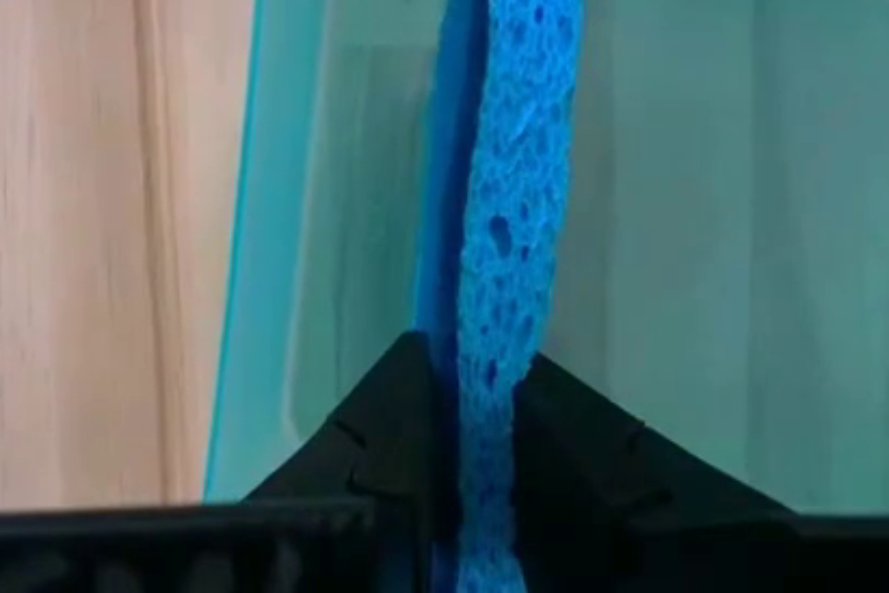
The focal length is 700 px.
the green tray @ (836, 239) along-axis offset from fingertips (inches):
4.4
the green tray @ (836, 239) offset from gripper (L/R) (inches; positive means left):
-4.9
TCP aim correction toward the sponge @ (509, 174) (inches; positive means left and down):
[-0.1, -1.3]
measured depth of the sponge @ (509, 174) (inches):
3.5
